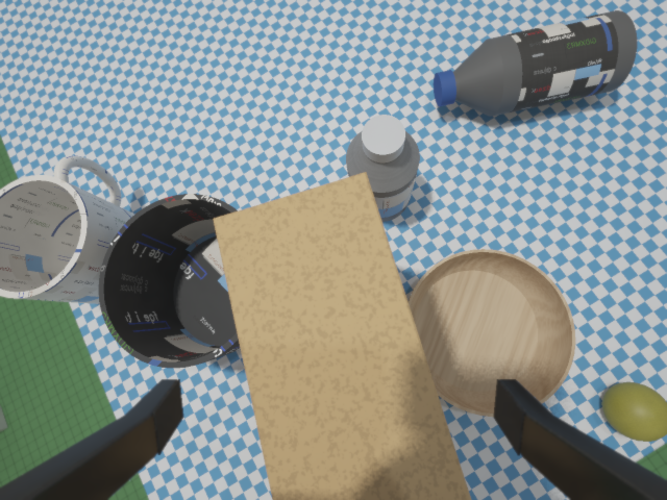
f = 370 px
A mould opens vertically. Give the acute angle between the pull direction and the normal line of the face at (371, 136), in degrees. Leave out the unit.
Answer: 0
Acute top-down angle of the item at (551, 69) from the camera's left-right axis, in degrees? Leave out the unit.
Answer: 9
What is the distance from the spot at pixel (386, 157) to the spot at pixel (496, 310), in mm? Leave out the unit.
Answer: 179
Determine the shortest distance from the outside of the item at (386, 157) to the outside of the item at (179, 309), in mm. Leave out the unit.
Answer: 85
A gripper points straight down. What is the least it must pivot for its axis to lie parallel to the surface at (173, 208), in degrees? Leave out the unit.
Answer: 3
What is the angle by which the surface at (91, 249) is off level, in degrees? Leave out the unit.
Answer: 90
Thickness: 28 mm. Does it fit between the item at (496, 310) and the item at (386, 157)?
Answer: Yep
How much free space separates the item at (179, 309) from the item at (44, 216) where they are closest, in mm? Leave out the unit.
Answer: 5
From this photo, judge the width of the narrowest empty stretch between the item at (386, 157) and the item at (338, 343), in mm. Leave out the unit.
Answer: 36
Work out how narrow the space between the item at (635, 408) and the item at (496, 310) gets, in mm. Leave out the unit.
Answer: 43
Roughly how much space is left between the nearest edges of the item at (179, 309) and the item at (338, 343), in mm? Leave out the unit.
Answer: 10
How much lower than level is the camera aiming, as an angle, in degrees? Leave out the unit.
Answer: 77
